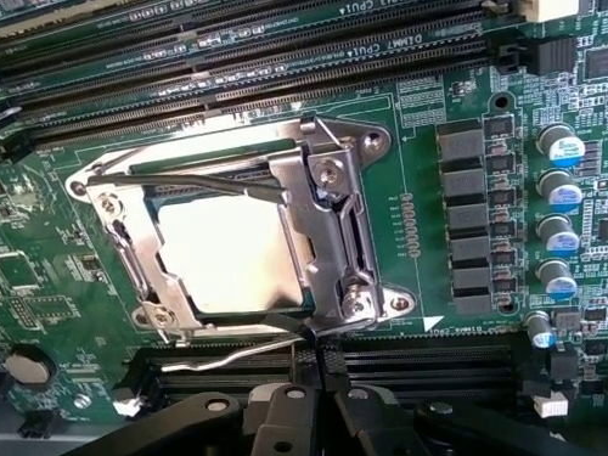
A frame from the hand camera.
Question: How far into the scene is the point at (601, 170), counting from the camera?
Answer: 12.5 cm.

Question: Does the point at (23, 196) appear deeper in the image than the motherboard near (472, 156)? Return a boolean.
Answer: True

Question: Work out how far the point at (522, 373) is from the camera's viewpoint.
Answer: 14.5 cm.

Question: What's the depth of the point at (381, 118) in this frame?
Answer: 12.5 cm.

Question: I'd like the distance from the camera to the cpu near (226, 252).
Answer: 14.7 cm.

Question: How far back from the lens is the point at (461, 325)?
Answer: 15.9 cm.

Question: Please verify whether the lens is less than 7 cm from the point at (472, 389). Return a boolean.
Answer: False

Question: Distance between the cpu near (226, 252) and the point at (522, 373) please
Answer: 9.5 cm.

